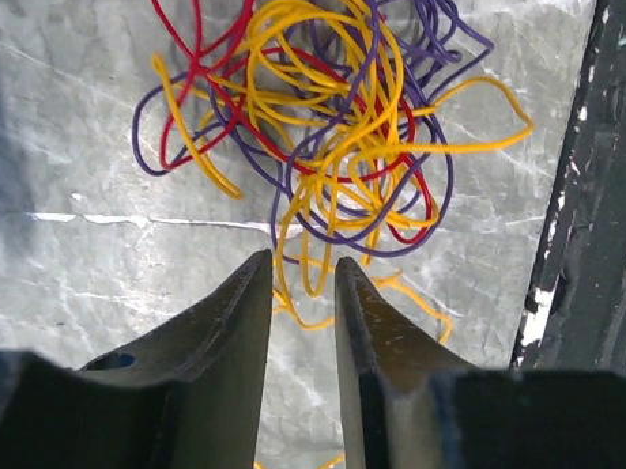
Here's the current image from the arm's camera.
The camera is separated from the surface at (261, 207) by 212 millimetres.
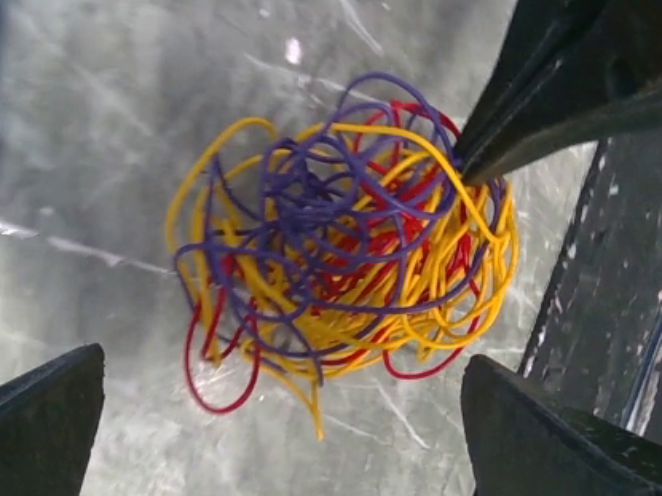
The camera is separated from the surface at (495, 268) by 205 millimetres.
